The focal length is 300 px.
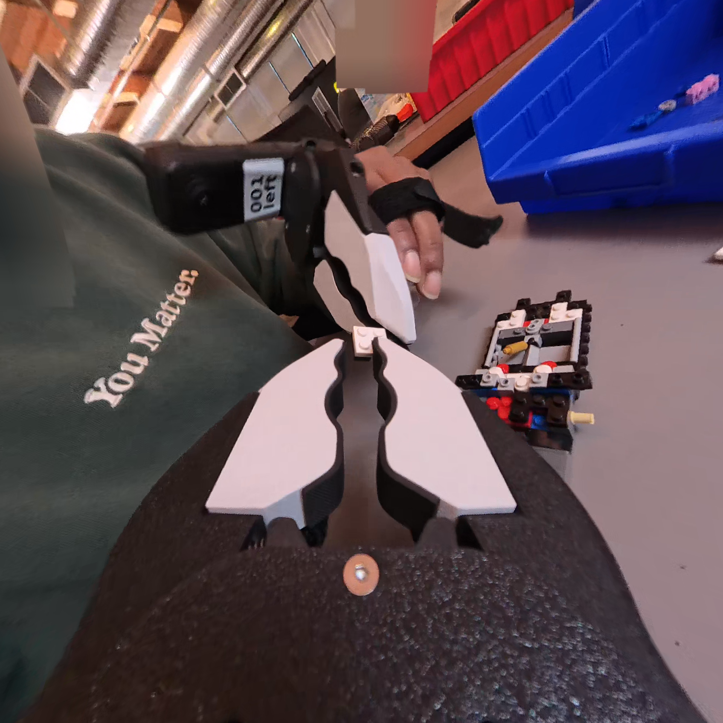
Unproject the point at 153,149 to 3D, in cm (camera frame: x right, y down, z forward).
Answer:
(-10.8, -11.0, 15.7)

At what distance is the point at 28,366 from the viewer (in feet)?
0.553

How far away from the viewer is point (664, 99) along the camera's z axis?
280 mm

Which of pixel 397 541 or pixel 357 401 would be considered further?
pixel 357 401

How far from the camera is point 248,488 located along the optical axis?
6.7 centimetres

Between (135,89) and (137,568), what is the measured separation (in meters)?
6.536

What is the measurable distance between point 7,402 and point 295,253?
17.9 centimetres

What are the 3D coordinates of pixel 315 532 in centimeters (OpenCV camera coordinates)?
(-3.0, 11.0, 19.5)

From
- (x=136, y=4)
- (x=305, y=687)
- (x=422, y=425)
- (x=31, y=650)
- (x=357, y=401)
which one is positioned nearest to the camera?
(x=305, y=687)

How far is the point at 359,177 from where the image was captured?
0.511ft

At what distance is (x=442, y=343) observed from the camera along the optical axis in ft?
0.813

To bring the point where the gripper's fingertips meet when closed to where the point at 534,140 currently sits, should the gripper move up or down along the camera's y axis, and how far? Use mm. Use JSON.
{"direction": "up", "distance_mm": 193}

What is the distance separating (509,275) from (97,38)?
4.414 meters

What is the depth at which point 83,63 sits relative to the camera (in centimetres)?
278.2

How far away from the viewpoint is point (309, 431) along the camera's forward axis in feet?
0.266

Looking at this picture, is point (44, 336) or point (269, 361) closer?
point (44, 336)

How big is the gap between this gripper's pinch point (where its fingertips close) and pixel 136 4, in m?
4.403

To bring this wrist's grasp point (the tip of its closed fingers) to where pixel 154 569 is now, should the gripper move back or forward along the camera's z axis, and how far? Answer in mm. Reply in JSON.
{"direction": "back", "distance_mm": 91}

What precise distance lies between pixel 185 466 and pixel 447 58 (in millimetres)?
851

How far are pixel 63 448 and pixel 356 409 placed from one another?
0.183m

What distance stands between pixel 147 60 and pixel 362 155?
245.77 inches

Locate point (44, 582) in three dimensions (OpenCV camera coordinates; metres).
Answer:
(-0.155, 0.108, 0.148)

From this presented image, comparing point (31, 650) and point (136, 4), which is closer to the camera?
point (31, 650)

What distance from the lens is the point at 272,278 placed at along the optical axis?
0.406 m

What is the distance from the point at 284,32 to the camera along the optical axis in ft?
15.983

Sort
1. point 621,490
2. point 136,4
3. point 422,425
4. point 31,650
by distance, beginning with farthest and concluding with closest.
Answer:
1. point 136,4
2. point 31,650
3. point 621,490
4. point 422,425

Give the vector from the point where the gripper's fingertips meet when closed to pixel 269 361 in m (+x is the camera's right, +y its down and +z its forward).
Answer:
(-0.083, 0.008, 0.132)
